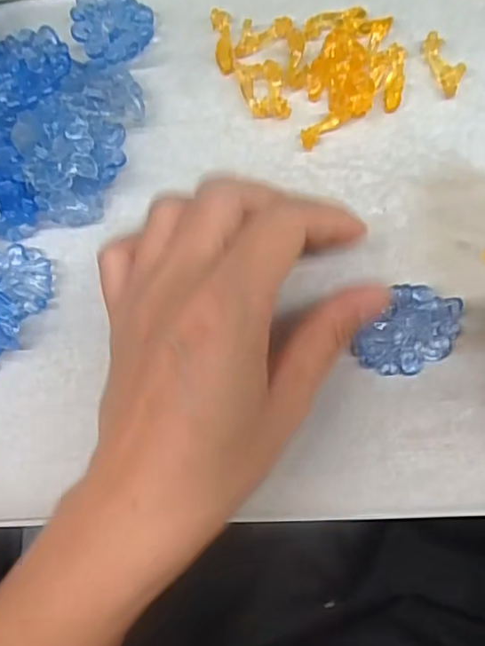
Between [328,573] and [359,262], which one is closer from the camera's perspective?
[359,262]

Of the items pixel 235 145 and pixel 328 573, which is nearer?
pixel 235 145

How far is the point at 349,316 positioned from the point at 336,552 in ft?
0.59

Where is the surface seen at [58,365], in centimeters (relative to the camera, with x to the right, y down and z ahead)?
(-7.3, 1.7, 22.9)

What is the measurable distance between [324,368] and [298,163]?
8.7cm

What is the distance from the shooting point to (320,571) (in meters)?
0.31

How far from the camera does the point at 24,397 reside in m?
0.23

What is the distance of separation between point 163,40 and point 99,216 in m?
0.08

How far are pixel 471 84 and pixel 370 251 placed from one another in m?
0.07

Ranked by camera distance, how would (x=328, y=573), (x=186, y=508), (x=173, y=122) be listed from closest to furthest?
(x=186, y=508) < (x=173, y=122) < (x=328, y=573)

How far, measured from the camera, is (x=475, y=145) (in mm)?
225

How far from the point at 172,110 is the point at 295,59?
51mm

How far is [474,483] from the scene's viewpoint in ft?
0.69

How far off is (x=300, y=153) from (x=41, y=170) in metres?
0.10

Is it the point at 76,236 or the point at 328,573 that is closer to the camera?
the point at 76,236

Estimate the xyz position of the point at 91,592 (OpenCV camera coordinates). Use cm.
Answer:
(-4.5, 8.0, 16.8)

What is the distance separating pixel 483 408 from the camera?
8.36 inches

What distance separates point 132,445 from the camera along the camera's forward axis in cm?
16.8

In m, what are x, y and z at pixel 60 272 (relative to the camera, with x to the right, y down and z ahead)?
(-0.073, -0.020, 0.234)

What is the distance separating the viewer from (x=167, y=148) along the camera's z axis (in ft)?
0.77

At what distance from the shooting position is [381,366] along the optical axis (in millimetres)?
218

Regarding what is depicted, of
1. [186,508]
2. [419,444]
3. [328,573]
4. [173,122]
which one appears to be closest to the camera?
[186,508]

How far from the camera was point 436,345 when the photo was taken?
0.22 metres
